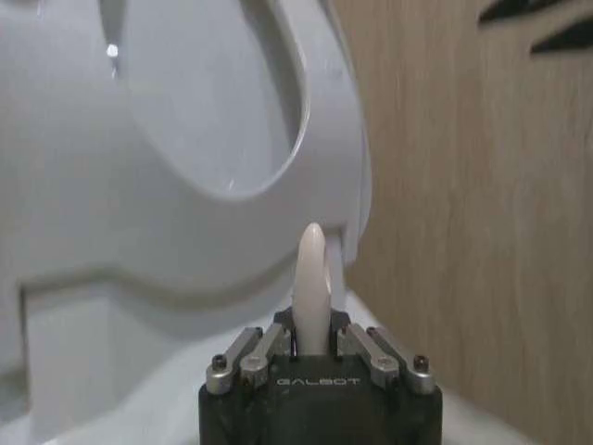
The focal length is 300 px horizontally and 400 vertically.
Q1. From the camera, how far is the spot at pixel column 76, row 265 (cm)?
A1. 21.7 cm.

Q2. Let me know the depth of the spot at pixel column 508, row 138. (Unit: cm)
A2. 49.3 cm.

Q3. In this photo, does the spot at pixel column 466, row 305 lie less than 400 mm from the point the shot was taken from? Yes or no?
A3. No.

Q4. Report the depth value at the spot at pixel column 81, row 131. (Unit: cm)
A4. 21.0 cm.

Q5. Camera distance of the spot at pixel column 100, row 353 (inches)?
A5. 9.1 in.

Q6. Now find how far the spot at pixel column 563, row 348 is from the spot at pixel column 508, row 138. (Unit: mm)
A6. 257 mm.

